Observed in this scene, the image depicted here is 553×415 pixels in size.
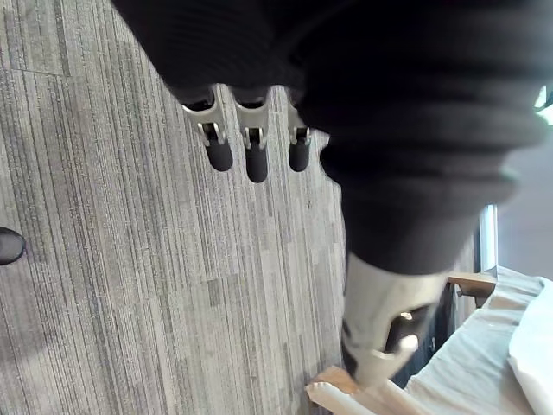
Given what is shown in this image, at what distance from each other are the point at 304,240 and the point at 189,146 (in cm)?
47.5

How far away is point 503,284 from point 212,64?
183.4 centimetres

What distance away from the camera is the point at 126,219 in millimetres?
547

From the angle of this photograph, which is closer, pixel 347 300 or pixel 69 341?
pixel 347 300

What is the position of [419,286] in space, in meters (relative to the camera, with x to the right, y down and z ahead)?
(0.031, 0.017, 0.061)

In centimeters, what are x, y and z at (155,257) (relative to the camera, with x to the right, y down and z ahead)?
(-28.8, 9.4, 58.5)

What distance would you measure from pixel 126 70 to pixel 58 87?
130 millimetres

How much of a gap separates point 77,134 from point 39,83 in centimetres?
9.7

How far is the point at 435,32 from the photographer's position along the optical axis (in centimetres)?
4.4

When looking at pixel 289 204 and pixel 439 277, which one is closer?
pixel 439 277

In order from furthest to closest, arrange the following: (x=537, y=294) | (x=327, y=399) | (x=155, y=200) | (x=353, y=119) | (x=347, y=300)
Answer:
(x=537, y=294) > (x=327, y=399) > (x=155, y=200) > (x=347, y=300) > (x=353, y=119)

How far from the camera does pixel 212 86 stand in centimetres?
8.4

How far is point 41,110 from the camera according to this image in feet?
1.498

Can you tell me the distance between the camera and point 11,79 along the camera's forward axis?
430 mm

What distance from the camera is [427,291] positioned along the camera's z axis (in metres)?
0.062

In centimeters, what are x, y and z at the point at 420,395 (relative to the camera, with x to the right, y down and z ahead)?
(41.4, 55.1, 79.7)

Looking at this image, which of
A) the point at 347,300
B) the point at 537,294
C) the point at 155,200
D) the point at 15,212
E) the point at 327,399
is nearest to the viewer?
the point at 347,300

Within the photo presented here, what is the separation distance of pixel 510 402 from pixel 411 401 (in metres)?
0.303

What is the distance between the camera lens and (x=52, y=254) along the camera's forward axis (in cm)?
47.0

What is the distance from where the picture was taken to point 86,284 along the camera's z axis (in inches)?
19.82

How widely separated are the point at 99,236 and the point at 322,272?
2.279 feet

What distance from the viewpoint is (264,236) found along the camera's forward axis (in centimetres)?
78.5

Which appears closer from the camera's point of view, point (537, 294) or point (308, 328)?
point (308, 328)
